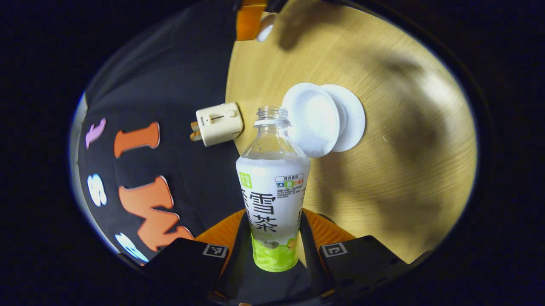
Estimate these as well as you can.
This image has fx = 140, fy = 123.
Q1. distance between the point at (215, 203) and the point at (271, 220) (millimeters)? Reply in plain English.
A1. The actual distance between the point at (215, 203) and the point at (271, 220) is close to 269 millimeters.

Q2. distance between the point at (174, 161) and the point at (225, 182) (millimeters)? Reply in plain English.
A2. The actual distance between the point at (174, 161) and the point at (225, 182) is close to 157 millimeters.

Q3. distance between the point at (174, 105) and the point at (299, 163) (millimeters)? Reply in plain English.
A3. The actual distance between the point at (174, 105) and the point at (299, 163) is close to 504 millimeters.

